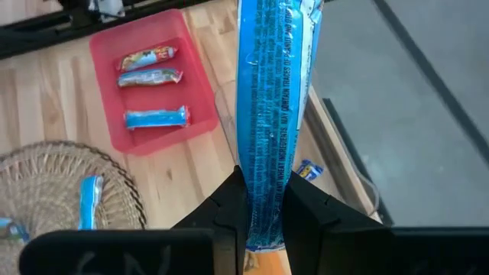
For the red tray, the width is 7.9 inches.
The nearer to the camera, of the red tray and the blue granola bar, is the blue granola bar.
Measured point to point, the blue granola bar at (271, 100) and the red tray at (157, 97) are 18.1 inches apart.
